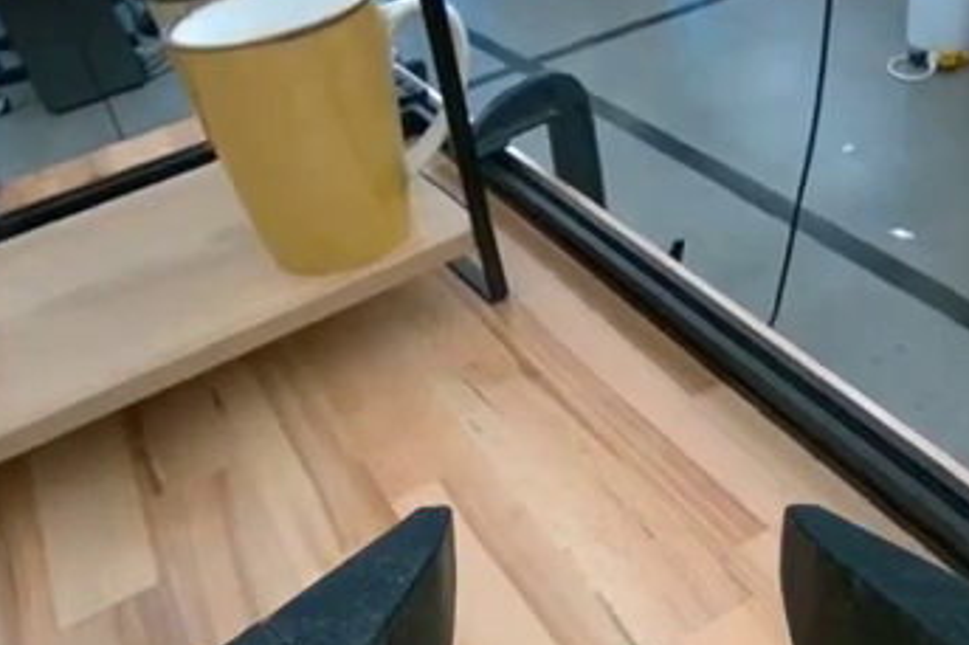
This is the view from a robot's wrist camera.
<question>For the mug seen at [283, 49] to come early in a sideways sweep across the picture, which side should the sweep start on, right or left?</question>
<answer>Left</answer>
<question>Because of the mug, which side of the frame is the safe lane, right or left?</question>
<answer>Right</answer>
